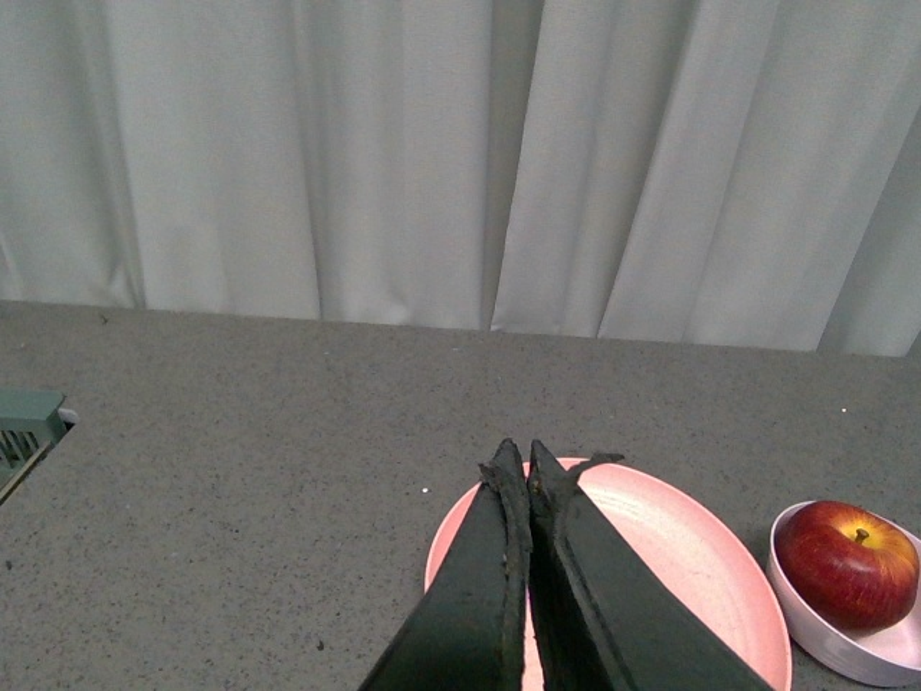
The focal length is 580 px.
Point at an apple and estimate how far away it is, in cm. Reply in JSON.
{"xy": [849, 562], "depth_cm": 34.9}
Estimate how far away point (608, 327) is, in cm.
67.0
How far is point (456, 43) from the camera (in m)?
0.509
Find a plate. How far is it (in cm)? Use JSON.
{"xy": [695, 554], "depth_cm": 41.4}
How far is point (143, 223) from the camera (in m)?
0.622
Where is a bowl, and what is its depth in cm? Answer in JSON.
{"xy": [881, 658], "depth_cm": 32.5}
